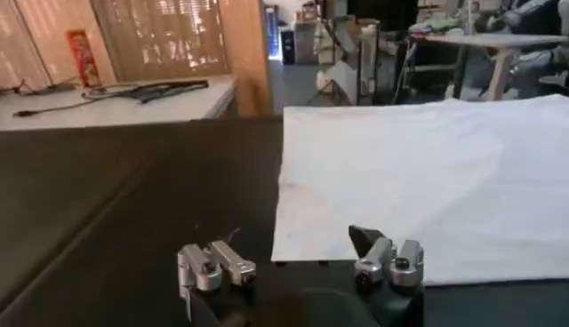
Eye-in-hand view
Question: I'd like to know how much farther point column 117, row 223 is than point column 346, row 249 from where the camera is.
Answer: about 6.1 cm

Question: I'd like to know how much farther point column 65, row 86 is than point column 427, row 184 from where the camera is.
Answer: about 77.9 cm

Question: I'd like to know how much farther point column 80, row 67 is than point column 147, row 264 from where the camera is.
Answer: about 83.3 cm

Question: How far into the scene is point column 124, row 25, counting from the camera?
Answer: about 122.7 cm

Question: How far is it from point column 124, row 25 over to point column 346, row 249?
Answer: about 137.9 cm

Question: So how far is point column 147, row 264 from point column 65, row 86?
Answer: about 120.0 cm

